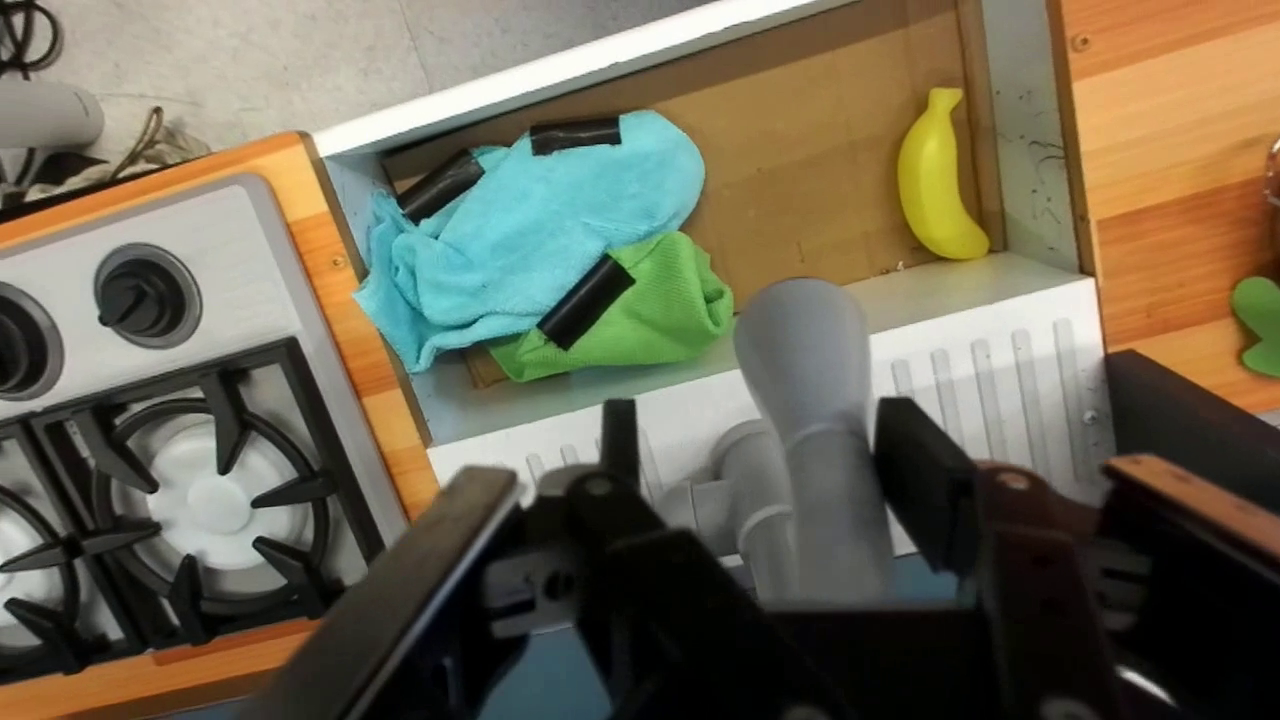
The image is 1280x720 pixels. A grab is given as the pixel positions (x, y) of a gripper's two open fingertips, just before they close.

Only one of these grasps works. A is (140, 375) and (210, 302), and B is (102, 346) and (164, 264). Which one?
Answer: B

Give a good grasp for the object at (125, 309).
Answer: [[98, 277], [158, 327]]

